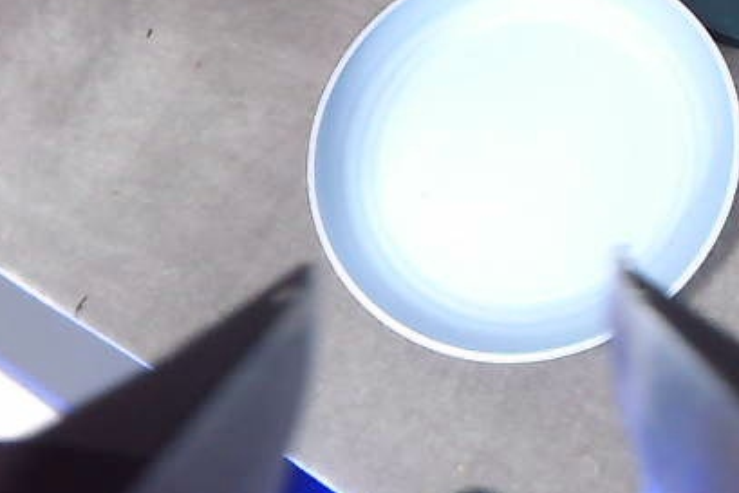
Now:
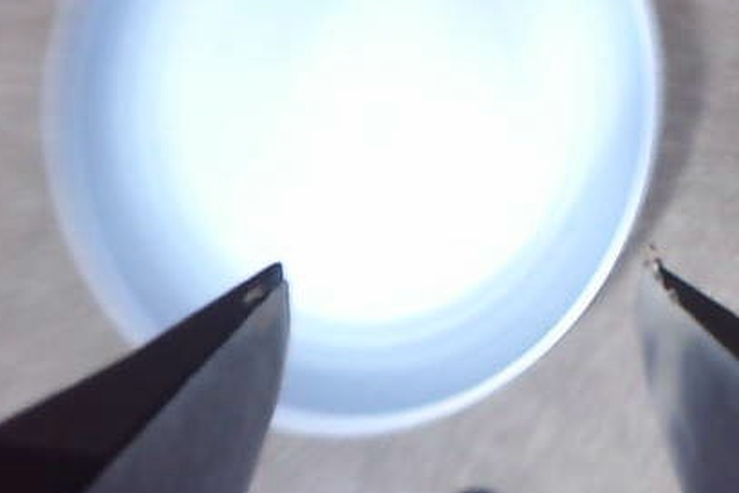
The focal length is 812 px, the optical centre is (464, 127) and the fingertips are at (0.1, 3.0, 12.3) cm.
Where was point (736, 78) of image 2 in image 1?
out of view
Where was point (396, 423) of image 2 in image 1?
[535, 359]
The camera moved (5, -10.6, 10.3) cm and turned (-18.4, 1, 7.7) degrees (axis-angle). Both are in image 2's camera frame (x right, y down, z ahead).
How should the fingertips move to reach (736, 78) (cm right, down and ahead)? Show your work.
In image 1: out of view, so can't triangulate
Estimated depth ≈ 24.6 cm
Right of the camera = (x − centre x) × depth ÷ focal length = (736 − 464) × 24.6 ÷ 812 = 8.2 cm
Down from the camera = (y − centre y) × depth ÷ focal length = (78 − 127) × 24.6 ÷ 812 = -1.5 cm
Offset = (right, down, depth) − fingertips = (8.2, -1.5, 24.6) − (0.1, 3.0, 12.3) = (8.1, -4.5, 12.3) cm
Between the fingers? no
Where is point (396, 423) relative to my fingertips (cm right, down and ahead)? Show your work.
In image 1: (535, 359)
Lens distortion: small
With the camera's turn undone = (535, 359) rotated by (18.4, -1, -7.7) degrees = (530, 83)
Parallax in y = 83 − 423 = -340 px
Pixels from centre = 83 − 127 = -44 px
Depth = (focal length × move down − pixels from centre × move ahead) ÷ parallax = (812 × (-10.6) − (-44) × 10.3) ÷ (-340) = (-8607.2 − (-453.2)) ÷ (-340) = -8154 ÷ (-340) = 24.0 cm
Right of the camera = (x − centre x) × depth ÷ focal length = (396 − 464) × 24.0 ÷ 812 = -2.0 cm
Down from the camera = (y − centre y) × depth ÷ focal length = (423 − 127) × 24.0 ÷ 812 = 8.7 cm
Offset = (right, down, depth) − fingertips = (-2.0, 8.7, 24.0) − (0.1, 3.0, 12.3) = (-2.1, 5.7, 11.7) cm
Between the fingers? no
